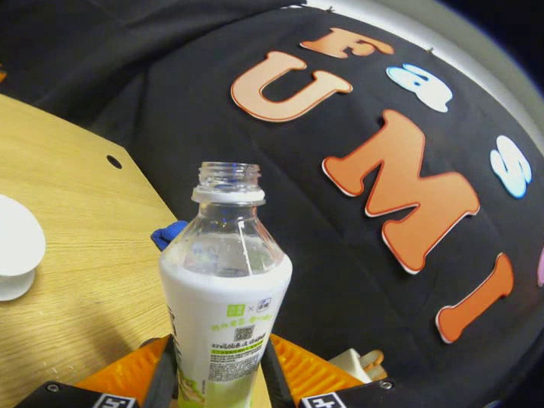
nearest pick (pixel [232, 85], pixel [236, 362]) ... pixel [236, 362]
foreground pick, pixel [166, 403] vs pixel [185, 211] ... pixel [166, 403]
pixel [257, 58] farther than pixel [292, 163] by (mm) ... 133
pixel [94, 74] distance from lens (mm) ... 528
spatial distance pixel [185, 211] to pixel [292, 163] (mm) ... 321
